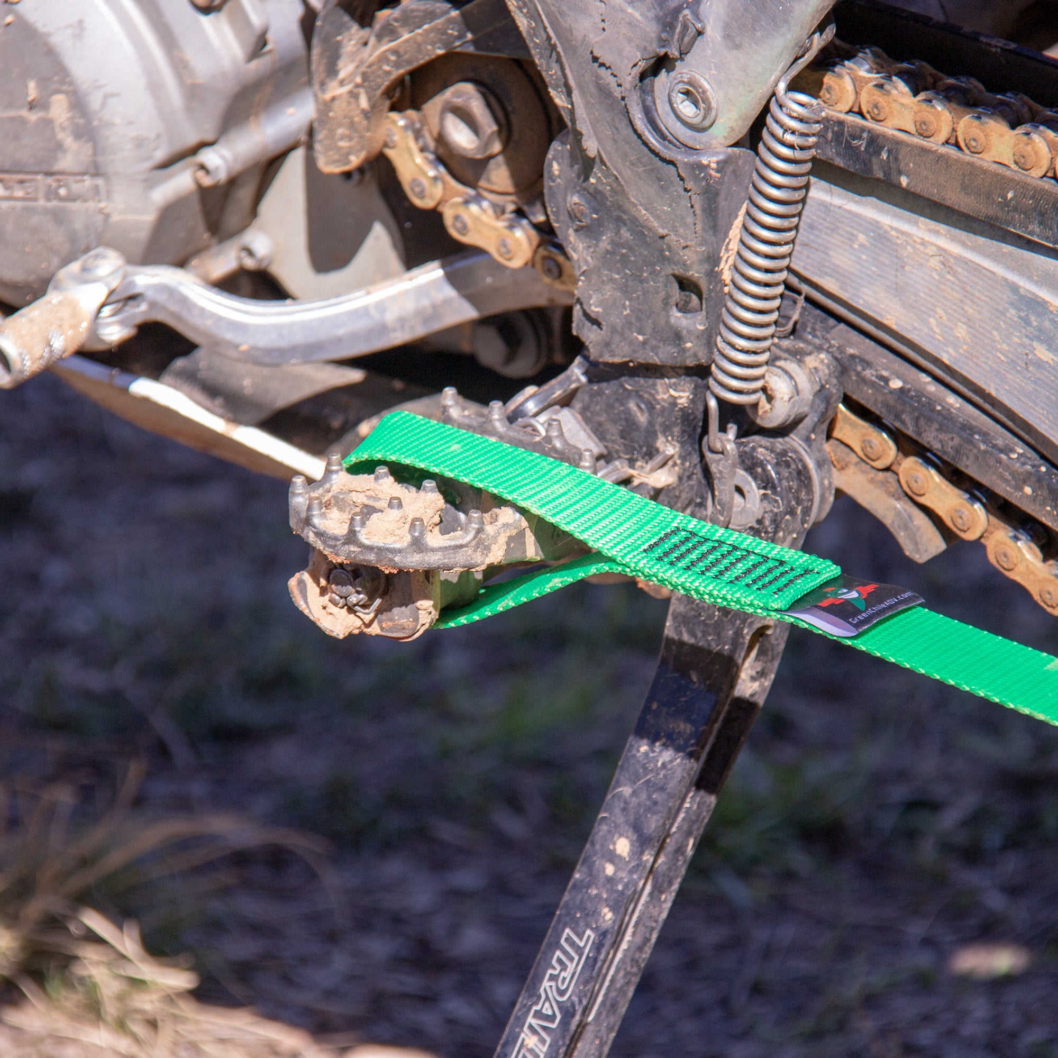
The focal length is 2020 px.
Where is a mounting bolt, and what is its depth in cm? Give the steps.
Location: (470, 120)
Edge pixels: (444, 90), (495, 155)
Apparent size = √((495 - 444)² + (155 - 90)²) = 83 px
True size ≈ 3.1 cm
Distance = focal length · true size / apparent size = 2020 · 3.1 / 83 = 75.4 cm
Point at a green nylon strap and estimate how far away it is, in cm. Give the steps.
Location: (604, 517)
Edge pixels: (375, 428), (807, 589)
Apparent size = √((807 - 375)² + (589 - 428)²) = 461 px
True size ≈ 14.7 cm
Distance = focal length · true size / apparent size = 2020 · 14.7 / 461 = 64.4 cm
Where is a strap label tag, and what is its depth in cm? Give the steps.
Location: (850, 605)
Edge pixels: (784, 612), (920, 596)
Apparent size = √((920 - 784)² + (612 - 596)²) = 137 px
True size ≈ 4.2 cm
Distance = focal length · true size / apparent size = 2020 · 4.2 / 137 = 61.9 cm
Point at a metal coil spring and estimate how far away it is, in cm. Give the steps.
Location: (766, 243)
Edge pixels: (731, 402), (813, 40)
Apparent size = √((813 - 731)² + (402 - 40)²) = 371 px
True size ≈ 12.0 cm
Distance = focal length · true size / apparent size = 2020 · 12.0 / 371 = 65.3 cm
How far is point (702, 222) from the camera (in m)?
0.652
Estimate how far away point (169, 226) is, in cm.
81.7
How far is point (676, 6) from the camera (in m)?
0.635
